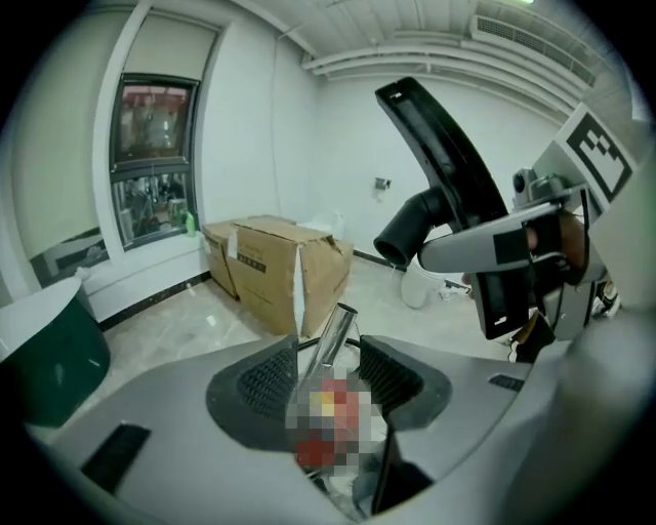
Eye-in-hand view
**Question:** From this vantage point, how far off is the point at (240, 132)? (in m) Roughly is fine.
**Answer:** Looks like 1.07 m.

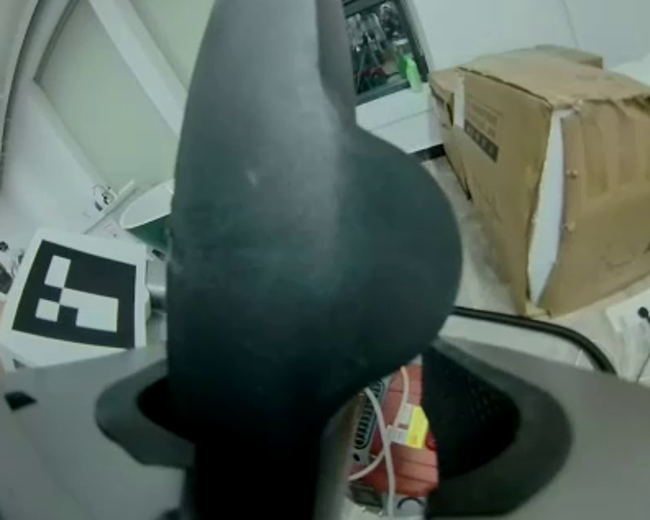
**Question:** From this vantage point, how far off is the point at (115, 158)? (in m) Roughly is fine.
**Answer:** Looks like 1.94 m.

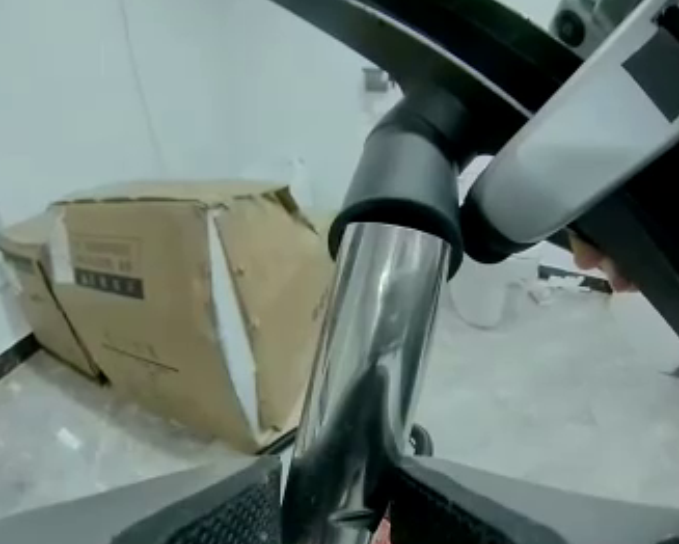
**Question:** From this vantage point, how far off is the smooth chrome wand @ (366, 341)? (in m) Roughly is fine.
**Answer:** Looks like 0.09 m.

